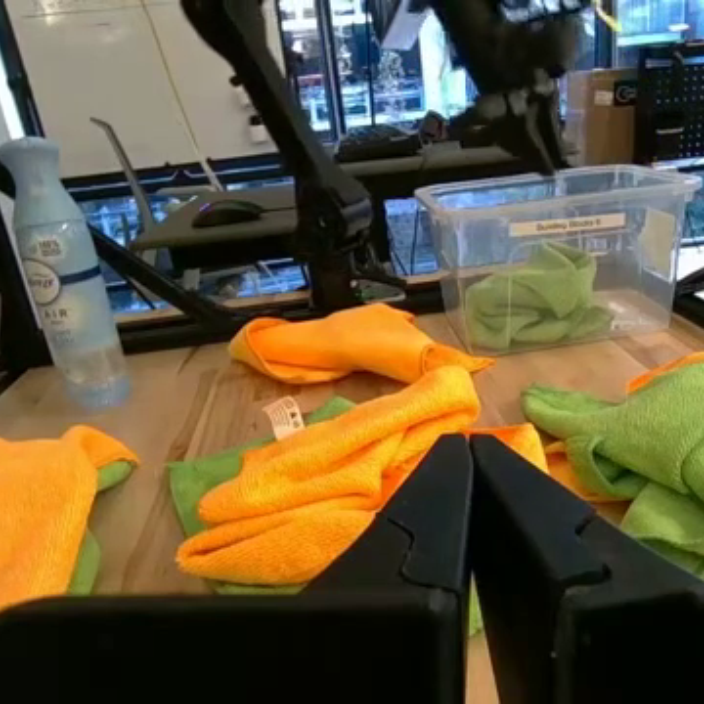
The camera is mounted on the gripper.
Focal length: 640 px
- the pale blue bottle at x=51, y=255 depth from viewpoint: 53 centimetres
